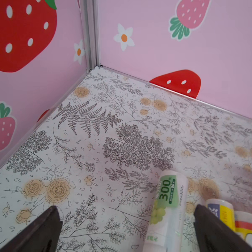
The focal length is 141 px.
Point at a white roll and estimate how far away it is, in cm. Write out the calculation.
Position in the image: (168, 209)
Edge pixels: (152, 210), (184, 214)
Apparent size = √((184 - 152)² + (214 - 210)²) = 32 px
Physical size ≈ 4.7 cm
Distance from the camera = focal length × physical size / apparent size = 141 × 4.7 / 32 = 20.7 cm
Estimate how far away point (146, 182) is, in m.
0.27
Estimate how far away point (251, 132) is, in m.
0.38
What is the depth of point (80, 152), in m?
0.29
